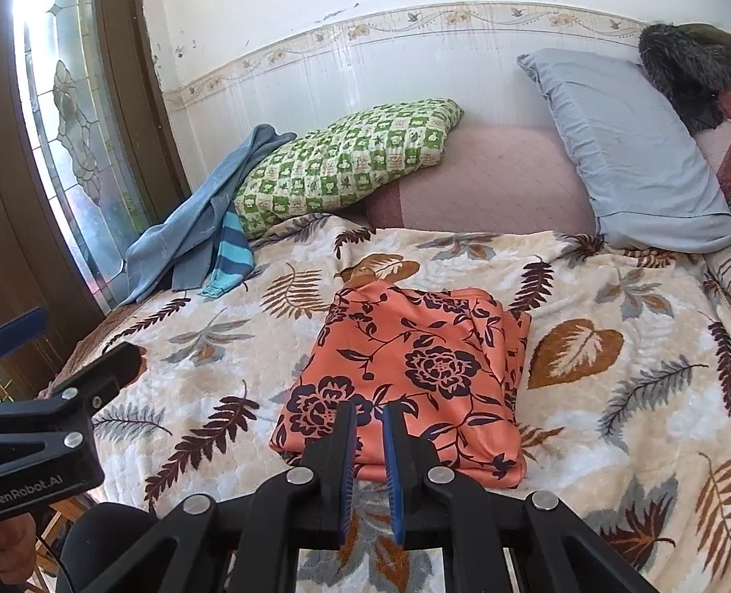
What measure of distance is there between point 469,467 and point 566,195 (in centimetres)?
61.6

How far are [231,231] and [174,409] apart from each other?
1.524 ft

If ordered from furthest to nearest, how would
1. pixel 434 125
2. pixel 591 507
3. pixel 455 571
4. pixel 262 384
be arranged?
1. pixel 434 125
2. pixel 262 384
3. pixel 591 507
4. pixel 455 571

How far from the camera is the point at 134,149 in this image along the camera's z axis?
970 millimetres

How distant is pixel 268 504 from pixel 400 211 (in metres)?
0.752

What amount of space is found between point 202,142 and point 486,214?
1.186 m

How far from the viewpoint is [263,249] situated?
2.480ft

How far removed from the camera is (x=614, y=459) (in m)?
0.215

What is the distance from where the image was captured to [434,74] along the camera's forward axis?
82.2 centimetres

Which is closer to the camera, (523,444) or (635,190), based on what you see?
(523,444)

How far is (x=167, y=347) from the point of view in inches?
20.41

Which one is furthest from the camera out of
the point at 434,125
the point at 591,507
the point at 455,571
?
the point at 434,125

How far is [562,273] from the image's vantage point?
1.682ft

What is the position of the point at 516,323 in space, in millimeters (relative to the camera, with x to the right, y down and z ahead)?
(196, 33, 410)

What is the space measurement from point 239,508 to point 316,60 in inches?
46.16

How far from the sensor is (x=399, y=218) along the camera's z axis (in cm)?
77.6

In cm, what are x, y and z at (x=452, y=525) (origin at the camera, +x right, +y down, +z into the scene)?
(1.9, 4.8, 5.8)

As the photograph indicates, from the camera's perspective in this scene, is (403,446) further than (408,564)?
No

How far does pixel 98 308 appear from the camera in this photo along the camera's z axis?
35.33 inches

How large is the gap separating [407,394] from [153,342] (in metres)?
0.492

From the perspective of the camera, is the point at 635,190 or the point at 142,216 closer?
the point at 635,190

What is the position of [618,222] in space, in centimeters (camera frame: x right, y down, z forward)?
(45.0, -14.1, 46.9)

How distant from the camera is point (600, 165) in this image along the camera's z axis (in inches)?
19.31
